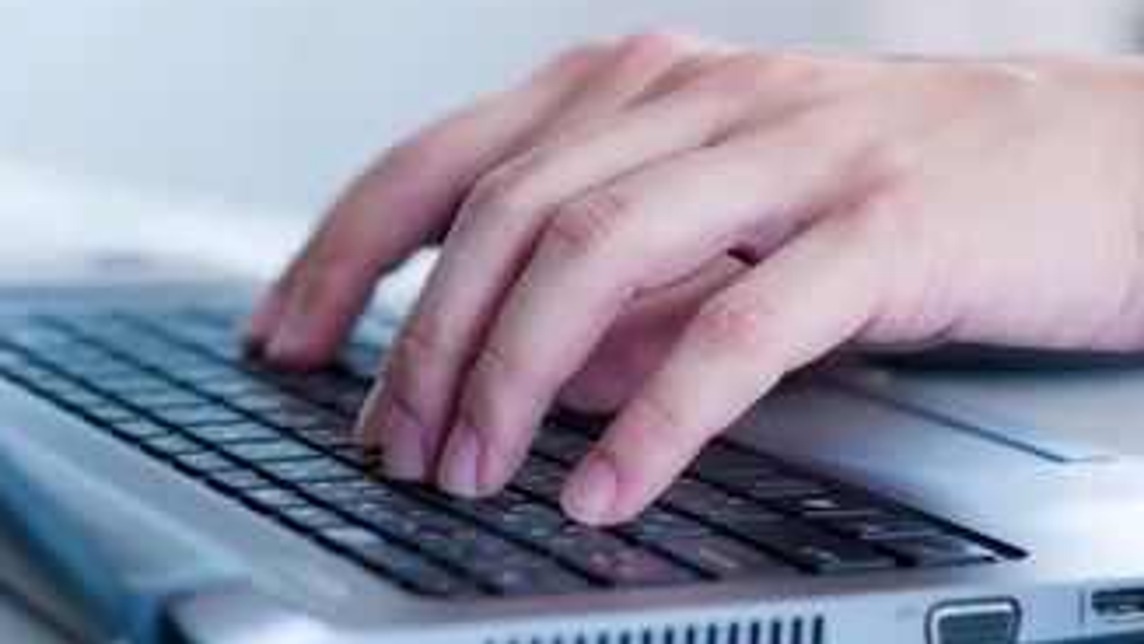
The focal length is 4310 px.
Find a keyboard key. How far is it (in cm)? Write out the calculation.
Location: (813, 547)
Edge pixels: (739, 530), (890, 565)
Span in pixels = sqrt((890 - 739)^2 + (565 - 530)^2) = 155 px
Actual span: about 2.7 cm
Depth = focal length * actual span / span in pixels = 4310 * 2.7 / 155 = 75.1 cm
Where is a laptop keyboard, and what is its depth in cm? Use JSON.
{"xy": [414, 519], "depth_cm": 75.4}
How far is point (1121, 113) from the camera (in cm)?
86.8
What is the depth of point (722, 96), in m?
0.86
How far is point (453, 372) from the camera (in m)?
0.80
